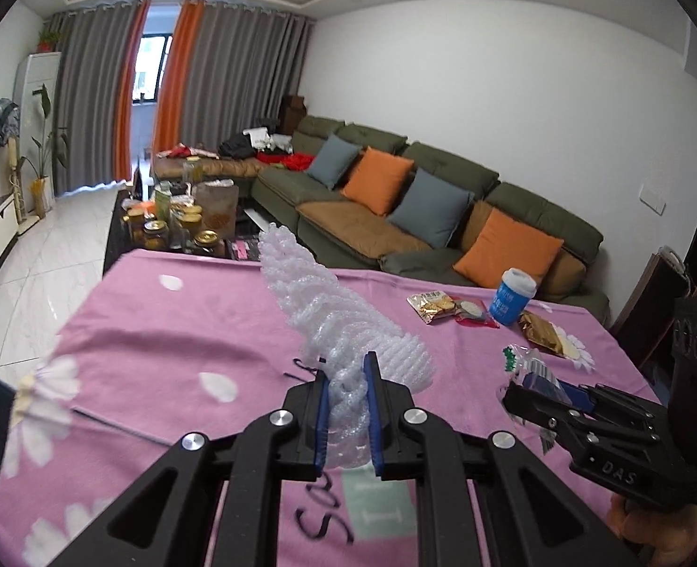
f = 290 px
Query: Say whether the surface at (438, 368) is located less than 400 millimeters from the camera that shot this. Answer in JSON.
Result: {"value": true}
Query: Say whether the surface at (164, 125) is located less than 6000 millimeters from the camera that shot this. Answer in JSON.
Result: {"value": true}
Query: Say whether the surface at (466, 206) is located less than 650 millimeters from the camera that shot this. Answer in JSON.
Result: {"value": false}
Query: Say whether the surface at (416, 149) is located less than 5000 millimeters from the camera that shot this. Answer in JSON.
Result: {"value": true}
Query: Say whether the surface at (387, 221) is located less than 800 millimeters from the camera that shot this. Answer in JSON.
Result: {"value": false}
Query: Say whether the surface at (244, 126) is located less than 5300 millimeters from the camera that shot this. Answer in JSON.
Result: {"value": true}
